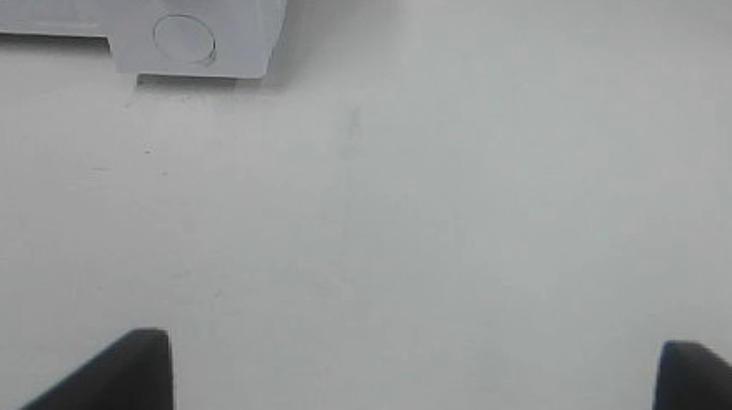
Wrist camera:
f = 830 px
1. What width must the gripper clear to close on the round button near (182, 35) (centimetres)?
3.5
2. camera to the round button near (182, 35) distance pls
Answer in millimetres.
490
